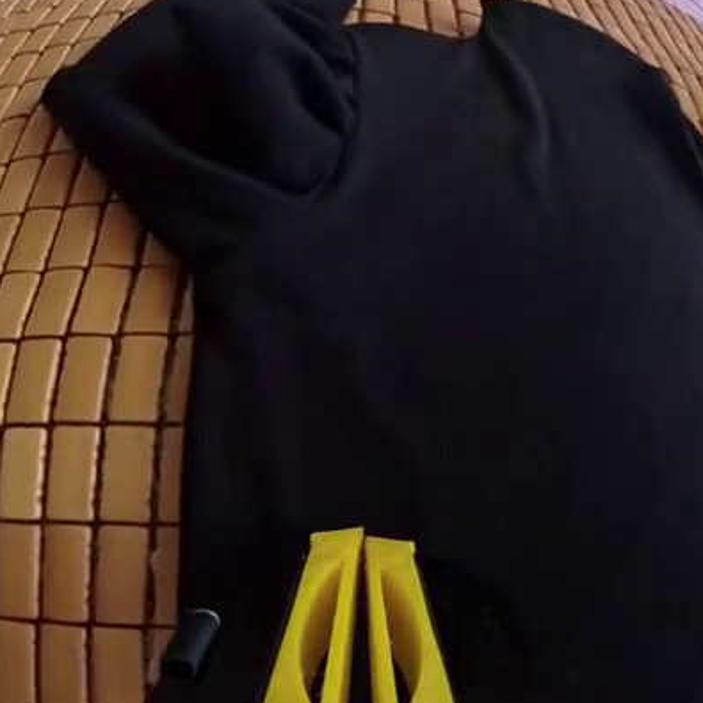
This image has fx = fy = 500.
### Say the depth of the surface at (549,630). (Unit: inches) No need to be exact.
7 inches

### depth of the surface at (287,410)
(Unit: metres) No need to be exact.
0.21 metres

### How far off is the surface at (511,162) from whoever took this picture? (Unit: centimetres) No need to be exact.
30 centimetres

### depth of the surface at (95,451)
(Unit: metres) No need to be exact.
0.20 metres

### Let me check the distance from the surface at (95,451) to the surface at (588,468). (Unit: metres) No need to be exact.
0.22 metres

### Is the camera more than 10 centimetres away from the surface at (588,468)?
yes

